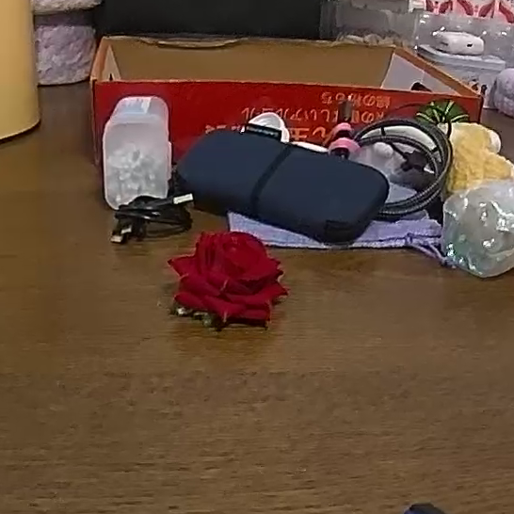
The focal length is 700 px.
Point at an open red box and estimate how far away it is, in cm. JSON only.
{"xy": [270, 88], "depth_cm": 48.8}
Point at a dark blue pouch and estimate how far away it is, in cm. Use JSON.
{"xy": [281, 197], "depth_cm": 42.5}
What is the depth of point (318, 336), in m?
0.347
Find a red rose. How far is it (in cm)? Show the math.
Location: (228, 280)
Endpoints: (176, 281), (280, 277)
Size in pixels = sqrt((280 - 176)^2 + (281 - 277)^2) = 104 px
Physical size: about 5.4 cm
Distance from the camera = focal length * physical size / size in pixels = 700 * 5.4 / 104 = 36.3 cm
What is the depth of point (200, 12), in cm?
74.8
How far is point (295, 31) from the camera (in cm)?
75.2
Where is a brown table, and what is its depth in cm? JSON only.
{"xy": [77, 437], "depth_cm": 28.6}
